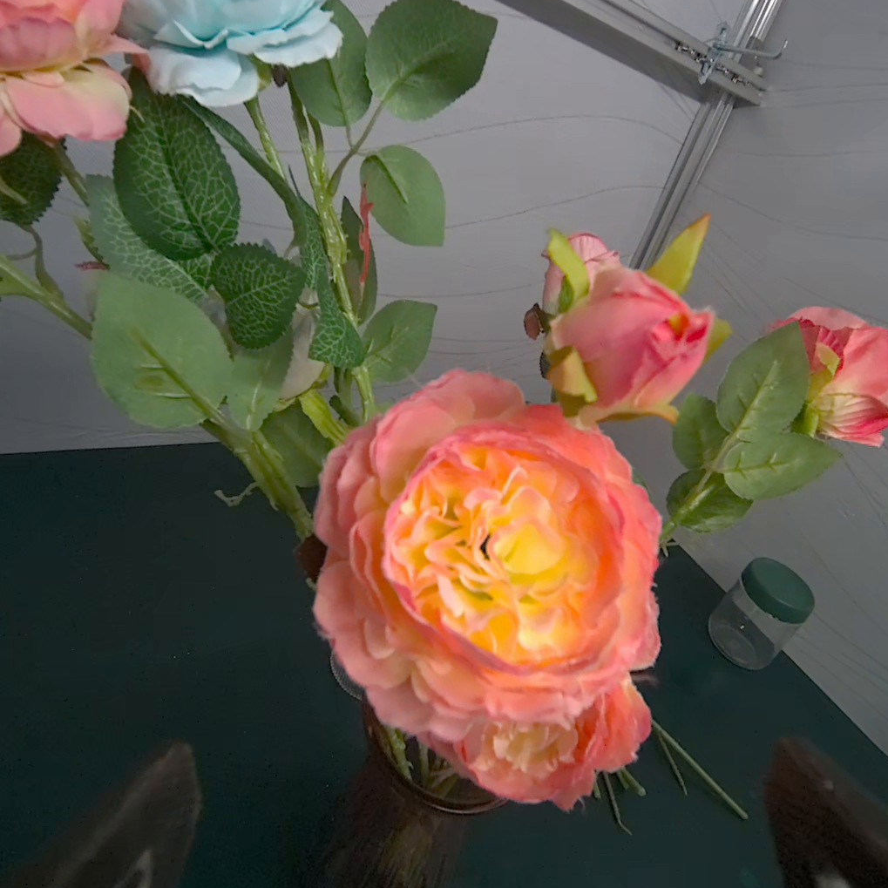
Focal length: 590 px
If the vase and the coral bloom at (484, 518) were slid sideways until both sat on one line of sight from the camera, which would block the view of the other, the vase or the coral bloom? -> the coral bloom
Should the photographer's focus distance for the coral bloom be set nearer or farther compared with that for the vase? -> nearer
